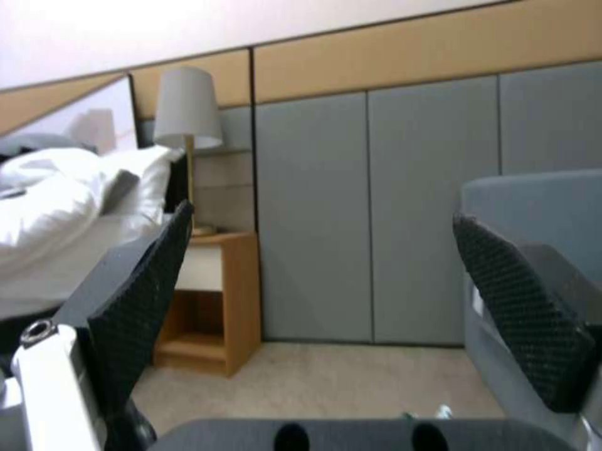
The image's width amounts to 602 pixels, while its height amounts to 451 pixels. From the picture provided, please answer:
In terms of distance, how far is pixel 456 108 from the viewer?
1.353m

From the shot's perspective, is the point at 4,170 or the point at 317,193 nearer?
the point at 4,170

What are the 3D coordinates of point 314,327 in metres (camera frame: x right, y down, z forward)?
(0.059, 0.382, 1.532)

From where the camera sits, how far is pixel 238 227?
1.573m

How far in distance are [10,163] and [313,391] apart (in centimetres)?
123.1

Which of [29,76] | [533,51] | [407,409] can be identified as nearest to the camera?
[407,409]

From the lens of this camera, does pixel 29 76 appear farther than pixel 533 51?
Yes

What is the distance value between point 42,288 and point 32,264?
6.4cm

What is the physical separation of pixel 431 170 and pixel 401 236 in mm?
260

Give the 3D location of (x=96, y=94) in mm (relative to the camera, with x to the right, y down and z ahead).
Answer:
(-1113, -533, 1625)

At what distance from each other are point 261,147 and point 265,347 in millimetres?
748

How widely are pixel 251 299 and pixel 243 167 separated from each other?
1.644 feet

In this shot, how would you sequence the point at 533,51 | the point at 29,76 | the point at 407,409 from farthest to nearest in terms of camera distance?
the point at 29,76, the point at 533,51, the point at 407,409

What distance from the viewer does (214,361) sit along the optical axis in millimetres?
1265

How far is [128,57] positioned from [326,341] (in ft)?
5.177

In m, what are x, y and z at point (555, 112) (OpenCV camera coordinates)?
(1.071, -0.364, 1.277)

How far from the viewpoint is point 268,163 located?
5.033ft

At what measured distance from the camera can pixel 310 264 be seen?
1514 mm

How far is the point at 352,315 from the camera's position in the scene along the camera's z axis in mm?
1491

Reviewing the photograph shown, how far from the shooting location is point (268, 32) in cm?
153.0

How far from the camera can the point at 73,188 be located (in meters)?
1.028

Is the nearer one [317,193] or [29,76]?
[317,193]

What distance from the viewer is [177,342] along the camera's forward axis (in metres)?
1.387
